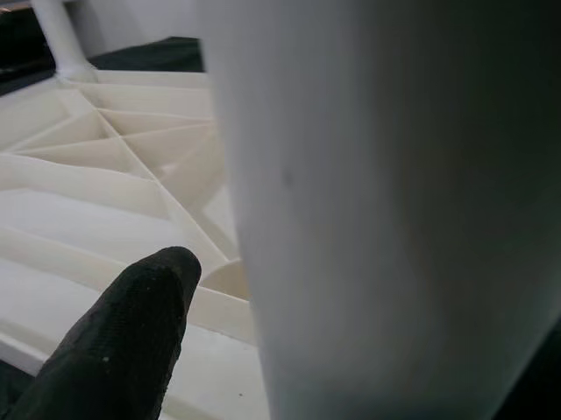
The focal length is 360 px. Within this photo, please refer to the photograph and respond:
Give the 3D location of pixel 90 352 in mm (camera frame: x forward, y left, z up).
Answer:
(62, 34, -26)

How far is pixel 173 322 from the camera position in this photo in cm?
7.9

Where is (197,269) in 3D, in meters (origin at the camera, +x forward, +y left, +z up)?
(0.102, 0.025, -0.018)

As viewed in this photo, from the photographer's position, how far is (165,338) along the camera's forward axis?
7.5 centimetres

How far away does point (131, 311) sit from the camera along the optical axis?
0.069m

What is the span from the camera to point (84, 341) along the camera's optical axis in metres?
0.062

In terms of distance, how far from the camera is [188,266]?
94 millimetres

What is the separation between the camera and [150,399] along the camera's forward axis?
0.218 feet

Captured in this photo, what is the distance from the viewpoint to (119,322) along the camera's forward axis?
0.219 ft

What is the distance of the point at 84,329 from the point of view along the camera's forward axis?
0.064m

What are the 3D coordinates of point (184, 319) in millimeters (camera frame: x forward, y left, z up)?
(87, 25, -28)

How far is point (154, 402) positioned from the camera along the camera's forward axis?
0.067 m

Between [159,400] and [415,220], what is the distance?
0.071 metres
